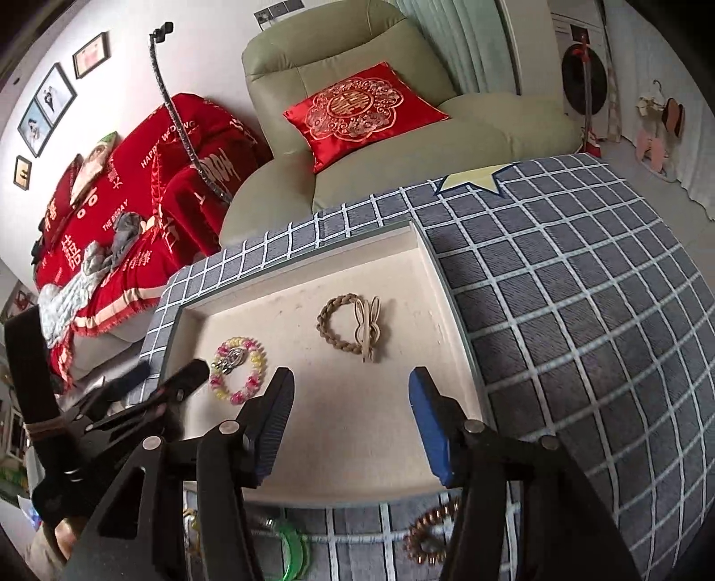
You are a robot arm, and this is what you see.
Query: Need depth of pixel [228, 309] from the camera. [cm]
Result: 30 cm
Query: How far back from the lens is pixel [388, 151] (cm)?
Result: 59 cm
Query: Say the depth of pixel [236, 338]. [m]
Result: 0.26 m
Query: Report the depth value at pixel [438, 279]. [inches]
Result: 8 in
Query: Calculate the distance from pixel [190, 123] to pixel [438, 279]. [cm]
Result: 143 cm
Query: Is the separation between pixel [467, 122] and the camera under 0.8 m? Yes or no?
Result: yes
